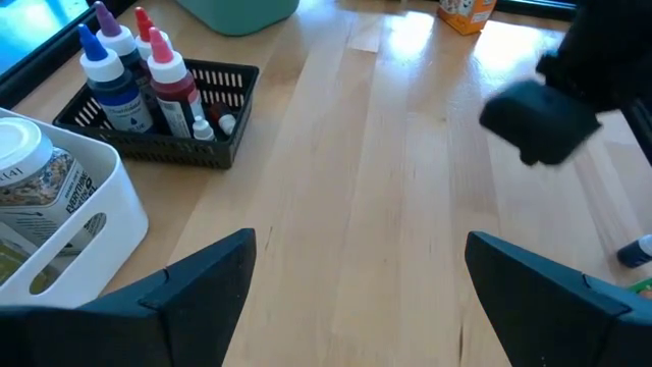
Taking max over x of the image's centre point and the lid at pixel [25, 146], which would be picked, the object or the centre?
the centre
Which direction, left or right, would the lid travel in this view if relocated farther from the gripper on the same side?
left
